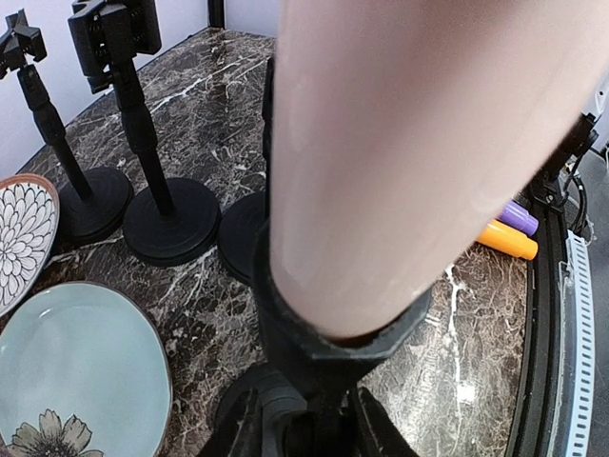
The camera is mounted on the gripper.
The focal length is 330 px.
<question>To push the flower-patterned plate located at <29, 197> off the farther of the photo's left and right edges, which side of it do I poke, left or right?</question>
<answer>left</answer>
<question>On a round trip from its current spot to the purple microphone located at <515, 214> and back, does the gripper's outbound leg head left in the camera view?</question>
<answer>no</answer>
